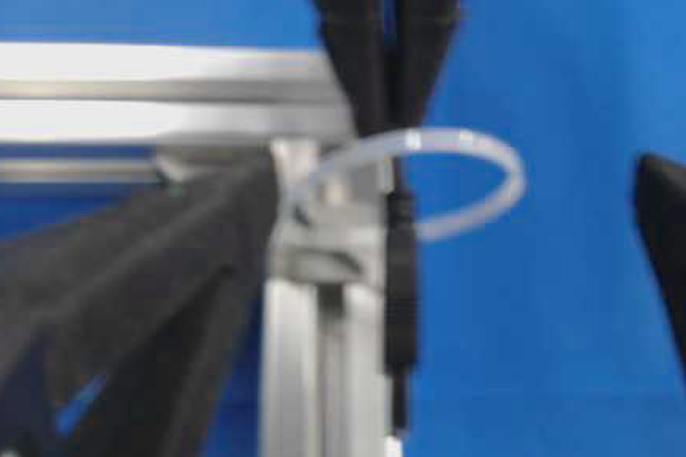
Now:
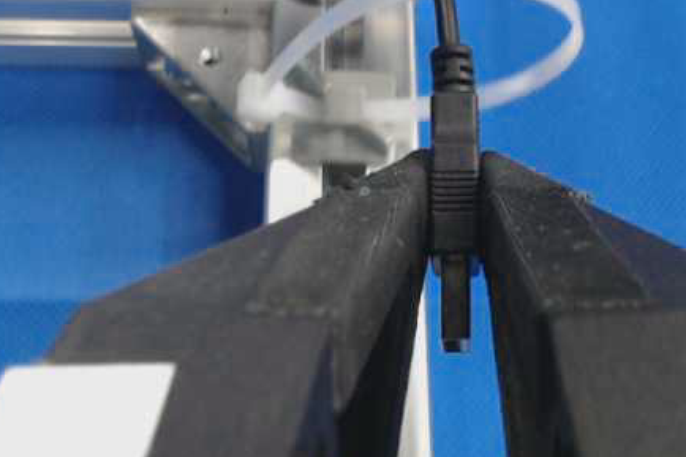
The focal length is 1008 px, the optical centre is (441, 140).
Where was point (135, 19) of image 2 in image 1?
[157, 158]
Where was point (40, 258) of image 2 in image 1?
hidden
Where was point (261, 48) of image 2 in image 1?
hidden
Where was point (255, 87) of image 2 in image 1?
hidden
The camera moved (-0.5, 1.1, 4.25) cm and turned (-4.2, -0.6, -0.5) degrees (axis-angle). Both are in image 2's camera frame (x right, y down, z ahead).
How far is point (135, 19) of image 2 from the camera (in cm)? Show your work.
Same point in image 1: (157, 158)
Lens distortion: small
Without the rotation = (157, 158) rotated by (4.2, 0.6, 0.5) degrees = (168, 82)
Parallax in y = 82 − 19 = 63 px
Pixels from centre = 82 − 140 = -58 px
Depth = (focal length × move down − pixels from centre × move ahead) / parallax = (1008 × 1.1 − (-58) × 4.25) / 63 = (1108.8 − (-246.5)) / 63 = 1355.3 / 63 = 21.5 cm
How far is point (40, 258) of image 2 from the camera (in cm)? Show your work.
Same point in image 1: hidden, so can't triangulate
Depth ≈ 20.7 cm
